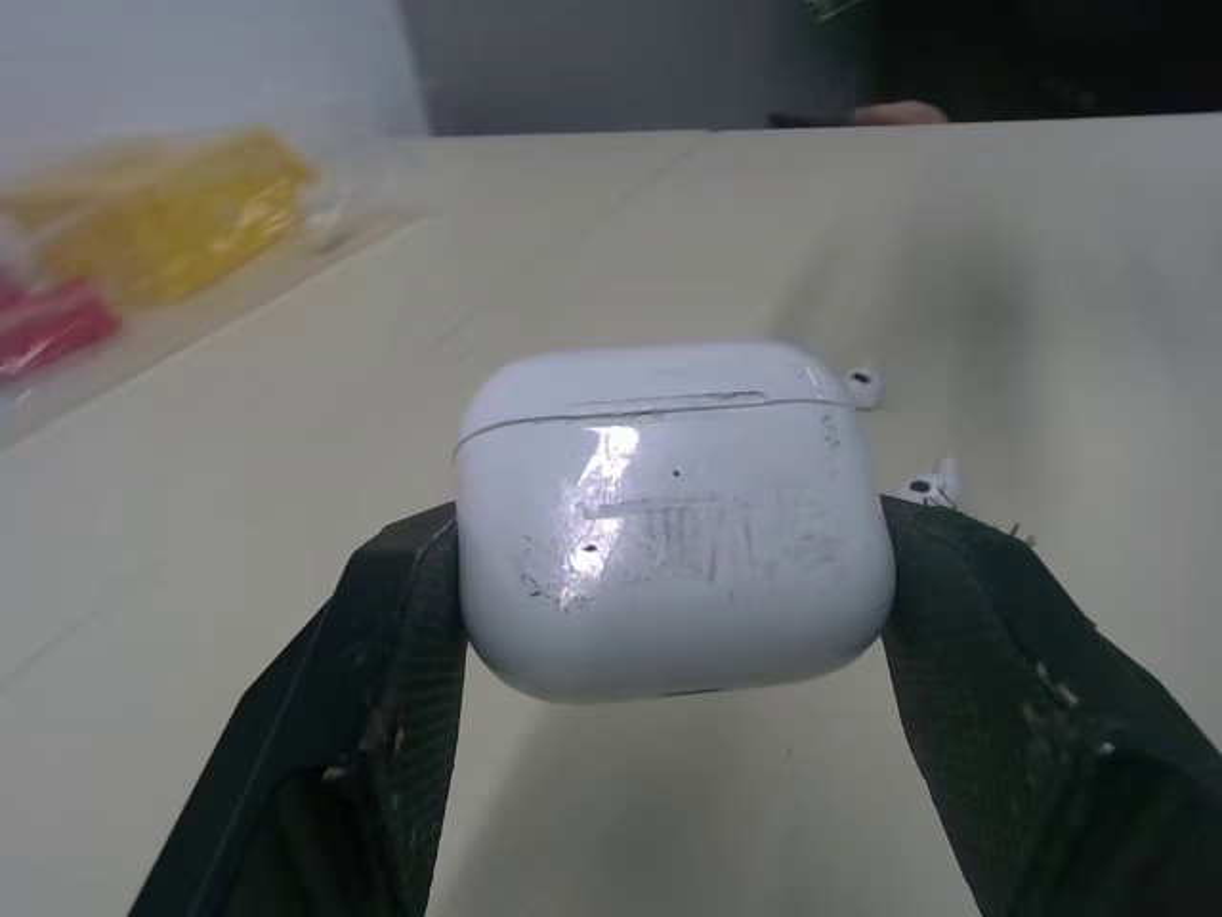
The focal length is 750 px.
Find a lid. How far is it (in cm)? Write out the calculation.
Location: (697, 377)
Edge pixels: (475, 399), (827, 369)
Size in pixels = √((827 - 475)² + (399 - 369)²) = 353 px
Real size ≈ 4.5 cm
Distance = focal length · real size / size in pixels = 750 · 4.5 / 353 = 9.6 cm
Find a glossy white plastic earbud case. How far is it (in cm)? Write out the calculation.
Location: (673, 530)
Edge pixels: (459, 534), (880, 509)
Size in pixels = √((880 - 459)² + (534 - 509)²) = 422 px
Real size ≈ 4.9 cm
Distance = focal length · real size / size in pixels = 750 · 4.9 / 422 = 8.7 cm
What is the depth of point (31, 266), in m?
0.41
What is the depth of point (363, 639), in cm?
6.7
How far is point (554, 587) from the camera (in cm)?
8.1
